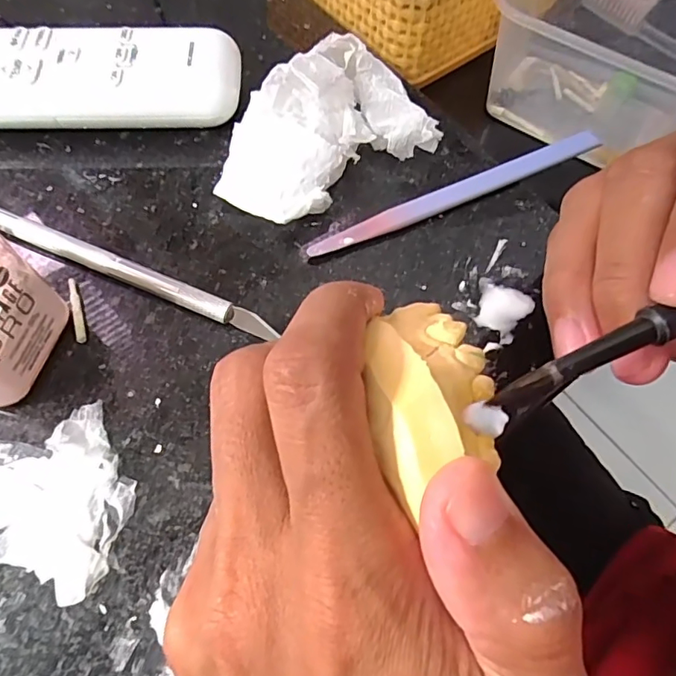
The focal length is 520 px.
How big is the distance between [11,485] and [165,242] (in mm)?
96

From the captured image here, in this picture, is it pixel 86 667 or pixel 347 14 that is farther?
pixel 347 14

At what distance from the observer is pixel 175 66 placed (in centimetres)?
20.9

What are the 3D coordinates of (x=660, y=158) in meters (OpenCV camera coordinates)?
(0.075, -0.042, 0.117)

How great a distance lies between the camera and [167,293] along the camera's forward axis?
0.18 meters

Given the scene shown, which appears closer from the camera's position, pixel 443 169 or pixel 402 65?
pixel 443 169

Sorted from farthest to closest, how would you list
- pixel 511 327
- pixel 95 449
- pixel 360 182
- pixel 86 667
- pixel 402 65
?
pixel 402 65
pixel 360 182
pixel 511 327
pixel 95 449
pixel 86 667

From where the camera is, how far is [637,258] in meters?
0.12

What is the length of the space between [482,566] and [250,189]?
0.15 m

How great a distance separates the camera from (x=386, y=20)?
23.4cm

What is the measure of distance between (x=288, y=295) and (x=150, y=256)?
0.06m

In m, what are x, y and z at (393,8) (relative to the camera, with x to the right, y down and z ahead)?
(0.025, -0.148, 0.227)

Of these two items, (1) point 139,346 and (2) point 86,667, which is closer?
(2) point 86,667

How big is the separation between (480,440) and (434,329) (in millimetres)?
26

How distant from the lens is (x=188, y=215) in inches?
8.06

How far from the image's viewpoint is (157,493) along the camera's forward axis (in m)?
0.16

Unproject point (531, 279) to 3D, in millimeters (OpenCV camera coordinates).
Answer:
(74, -22, 194)

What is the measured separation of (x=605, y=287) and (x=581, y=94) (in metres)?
0.19

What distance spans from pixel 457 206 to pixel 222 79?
0.11 metres

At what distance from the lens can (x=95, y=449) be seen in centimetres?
16.5

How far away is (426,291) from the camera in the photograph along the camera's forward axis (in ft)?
0.63

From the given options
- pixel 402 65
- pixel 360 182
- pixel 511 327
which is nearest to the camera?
pixel 511 327

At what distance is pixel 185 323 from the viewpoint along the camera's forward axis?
18.5 cm
